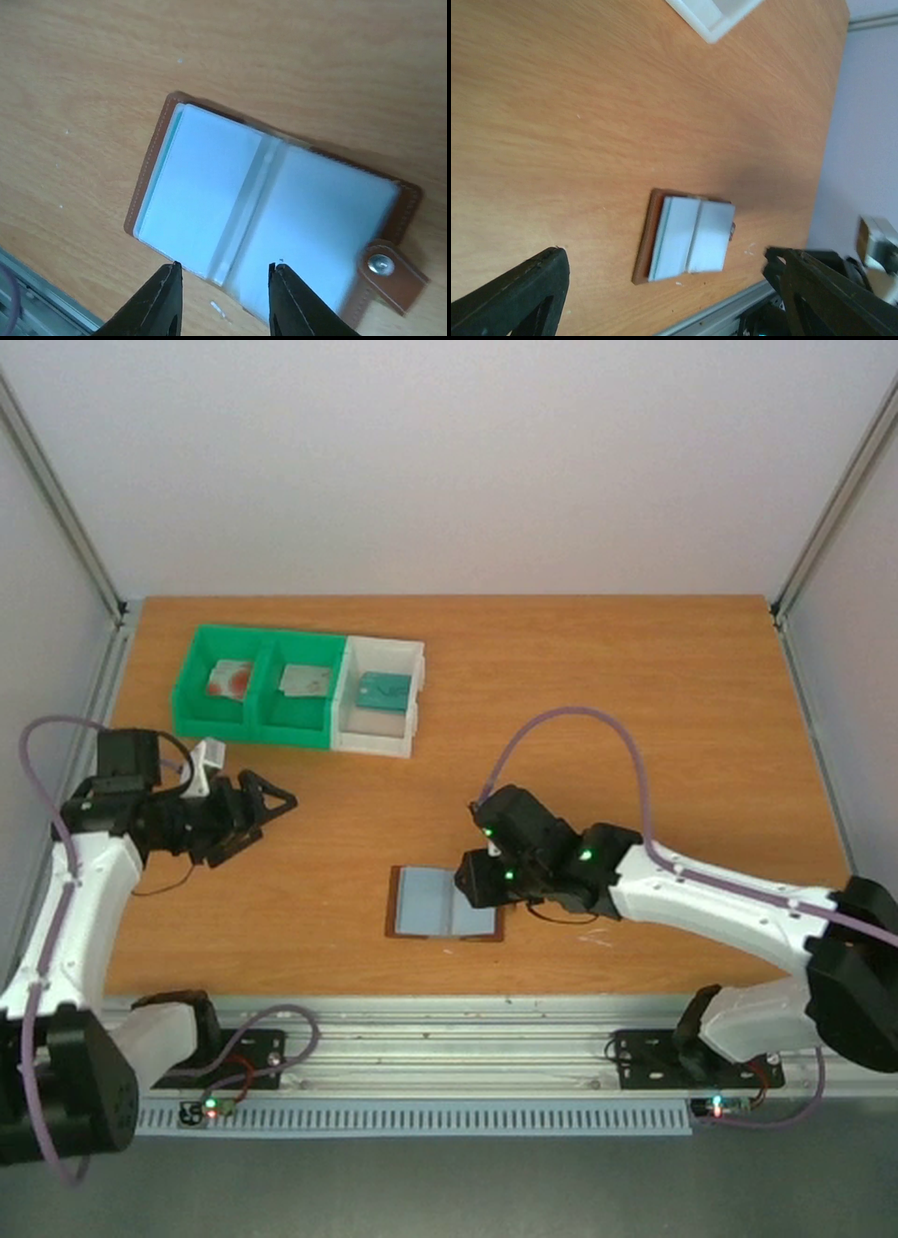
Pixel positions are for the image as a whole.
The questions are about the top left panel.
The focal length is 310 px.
Give me the depth of the card holder located at (x=271, y=220). A rough figure will do. Write numbers in words. Sixteen centimetres
What is the true 3D distance from the card holder located at (x=271, y=220) to point (x=52, y=329)? A rough figure will do. Write numbers in words. Twenty-two centimetres
How much distance separates the camera from point (x=174, y=238)? A rough figure will do. Write numbers in words. Nineteen centimetres
Seen from the camera, which is farther off, point (x=231, y=189) or point (x=8, y=22)? Point (x=8, y=22)
Point (x=445, y=270) is less than 20 centimetres from camera, true? Yes or no? Yes
Is it the case that point (x=259, y=208) is closer to the camera than point (x=288, y=330)? Yes or no? No
Let me check the distance from point (x=259, y=208) to point (x=288, y=330). A rough figure will do. Write numbers in words. Ten centimetres
Point (x=52, y=329) closer than 40 centimetres to the lens? Yes or no? Yes
